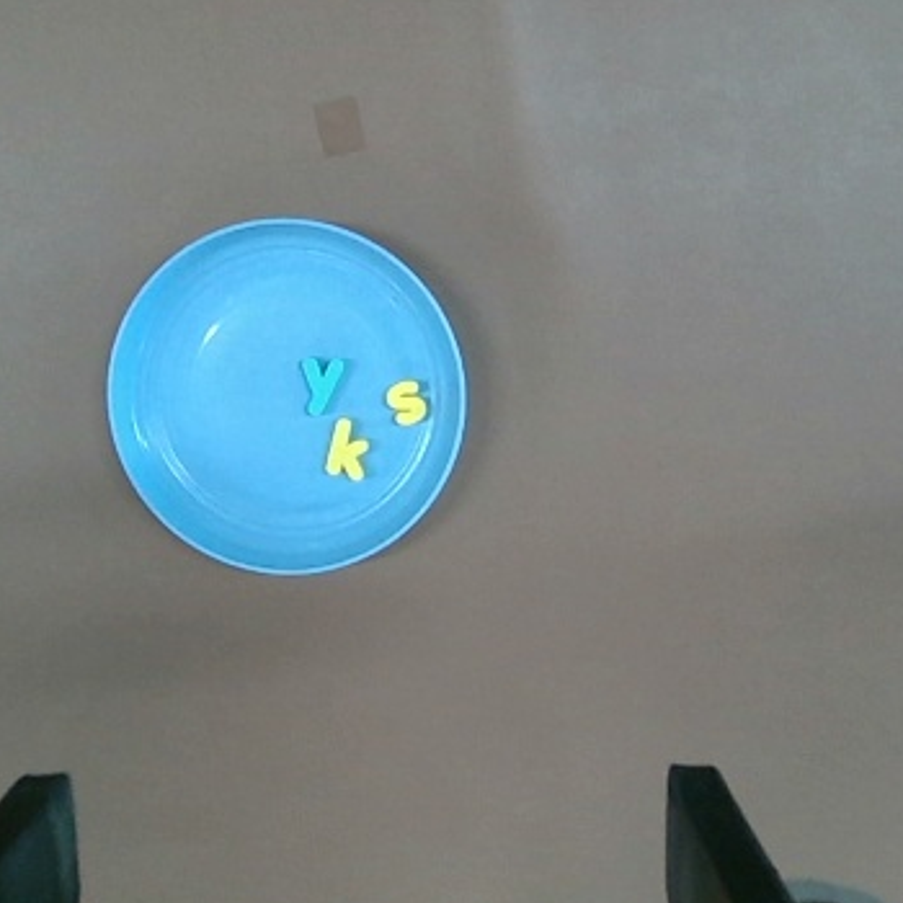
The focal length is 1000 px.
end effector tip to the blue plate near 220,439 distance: 16.8 in.
